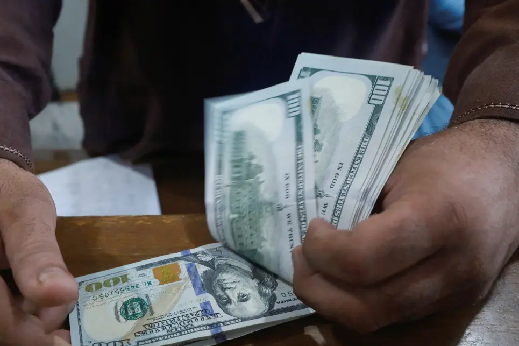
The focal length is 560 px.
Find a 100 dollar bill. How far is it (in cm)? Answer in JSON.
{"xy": [176, 301], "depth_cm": 34.0}
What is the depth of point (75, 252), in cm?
37.7
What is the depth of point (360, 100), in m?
0.384
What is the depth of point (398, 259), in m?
0.293
